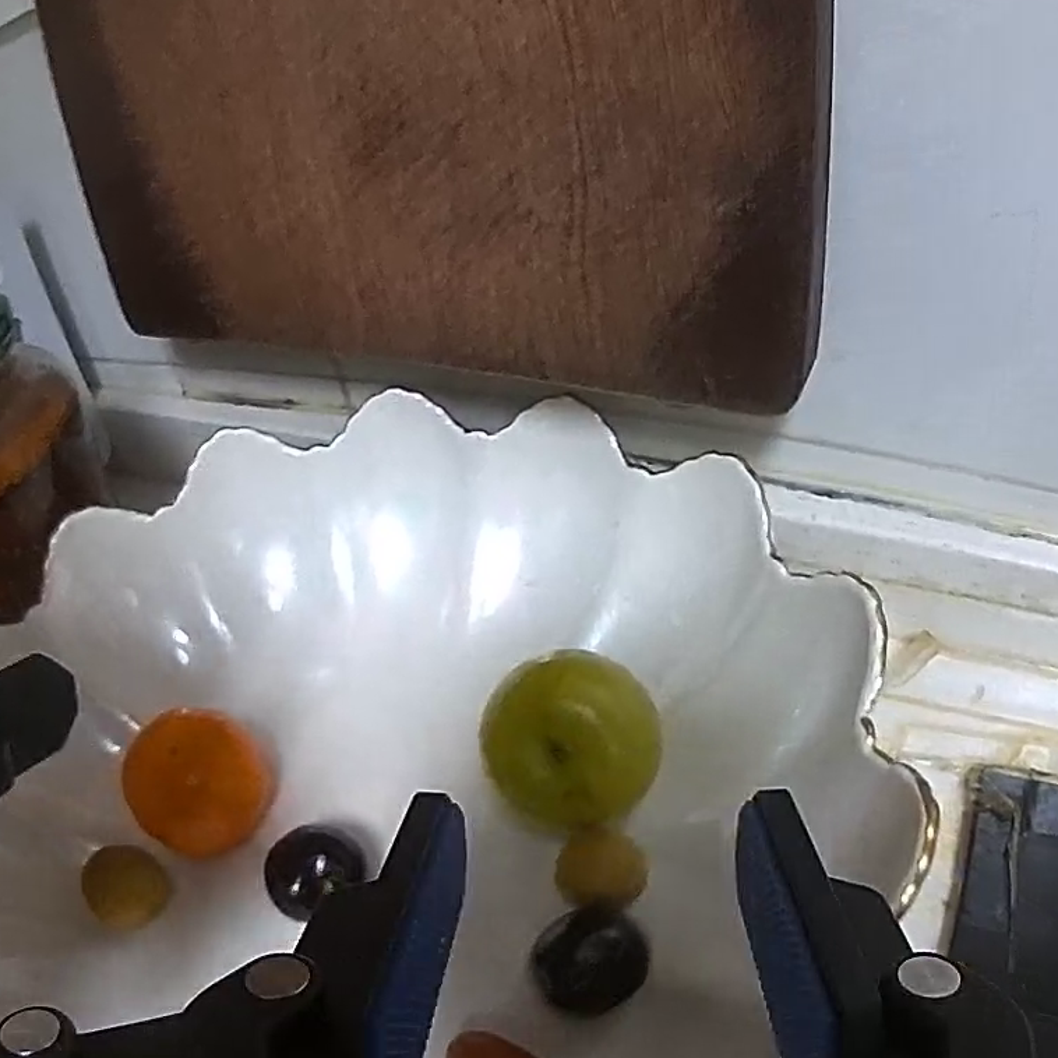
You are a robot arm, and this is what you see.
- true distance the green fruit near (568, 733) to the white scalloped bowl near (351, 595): 11.6 cm
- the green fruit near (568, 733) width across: 4.6 cm
